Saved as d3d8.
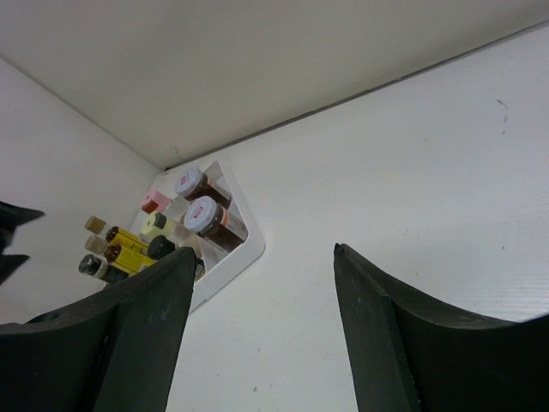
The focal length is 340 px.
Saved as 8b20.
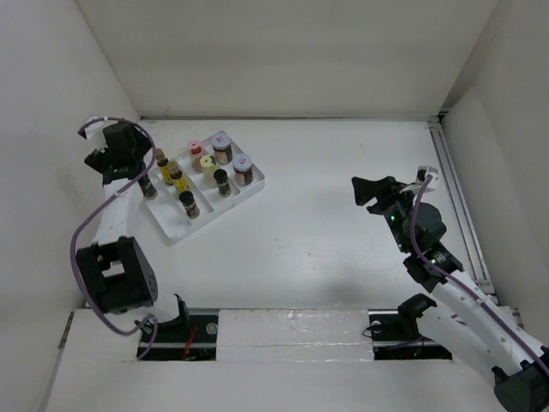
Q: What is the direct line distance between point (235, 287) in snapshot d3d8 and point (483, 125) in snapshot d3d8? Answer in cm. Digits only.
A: 41
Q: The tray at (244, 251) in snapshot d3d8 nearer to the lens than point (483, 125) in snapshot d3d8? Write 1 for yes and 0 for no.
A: 0
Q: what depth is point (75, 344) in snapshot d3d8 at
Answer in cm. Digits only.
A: 6
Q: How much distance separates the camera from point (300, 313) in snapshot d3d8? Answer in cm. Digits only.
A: 44
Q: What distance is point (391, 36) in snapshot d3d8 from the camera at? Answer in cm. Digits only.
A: 53
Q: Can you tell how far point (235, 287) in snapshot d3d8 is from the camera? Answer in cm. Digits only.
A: 53
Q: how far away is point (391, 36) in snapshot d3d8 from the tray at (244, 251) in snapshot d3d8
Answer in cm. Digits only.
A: 41
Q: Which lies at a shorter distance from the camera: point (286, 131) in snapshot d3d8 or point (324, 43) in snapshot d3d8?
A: point (324, 43) in snapshot d3d8
